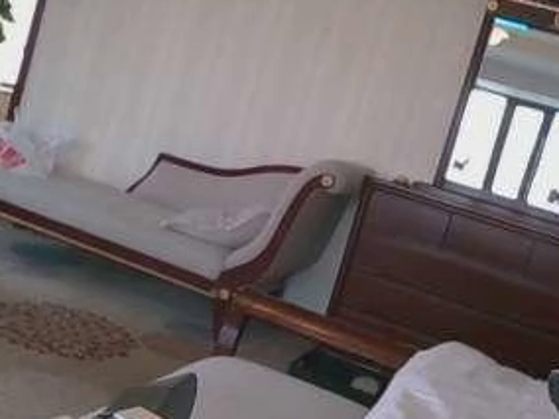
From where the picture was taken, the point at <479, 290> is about 321.3 centimetres away.
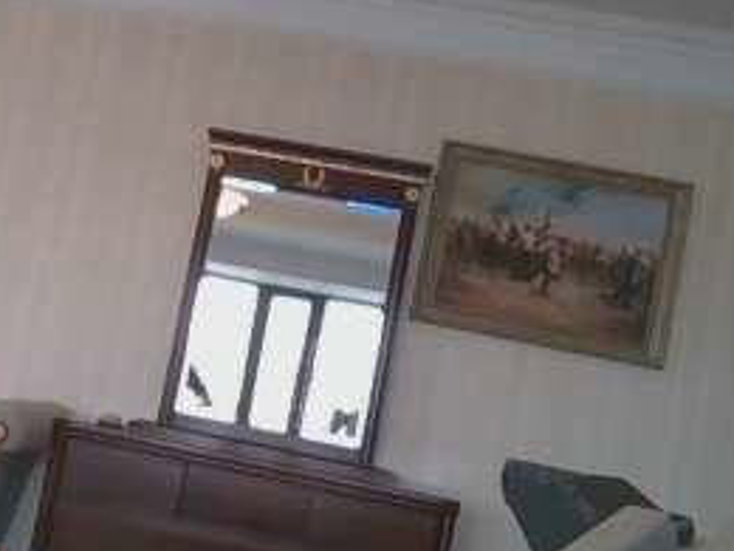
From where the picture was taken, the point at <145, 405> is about 359.2 centimetres away.
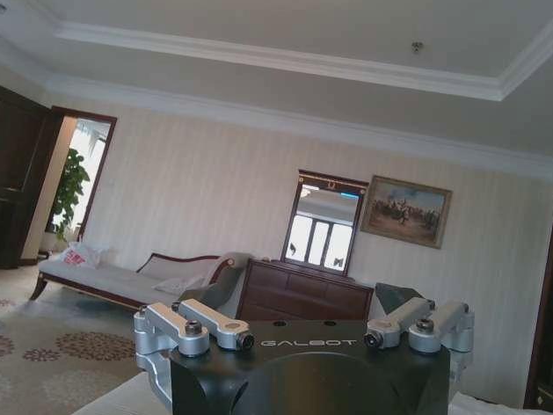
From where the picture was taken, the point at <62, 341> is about 250.5 centimetres away.
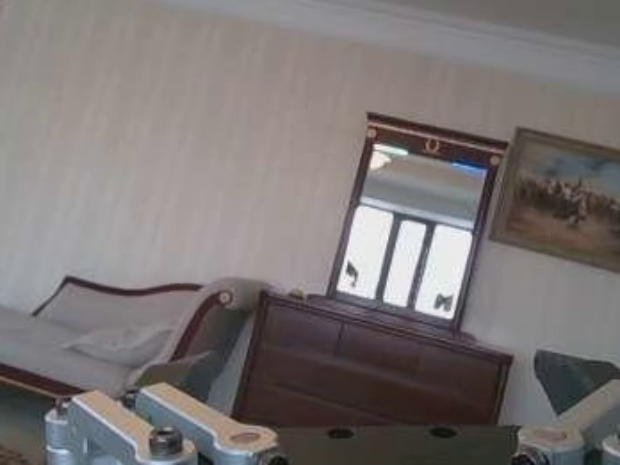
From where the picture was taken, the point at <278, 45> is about 378.6 centimetres away.
